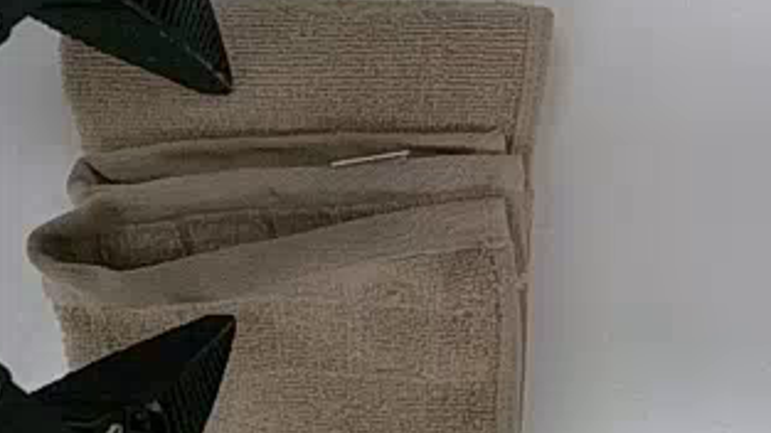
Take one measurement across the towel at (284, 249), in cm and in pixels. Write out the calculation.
Physical span: about 17.3 cm
Opposite edges: (30, 246), (530, 252)
Span in the image = sqrt((530 - 30)^2 + (252 - 246)^2) = 500 px
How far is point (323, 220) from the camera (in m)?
0.20
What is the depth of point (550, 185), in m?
0.21
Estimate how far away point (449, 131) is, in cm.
19.8
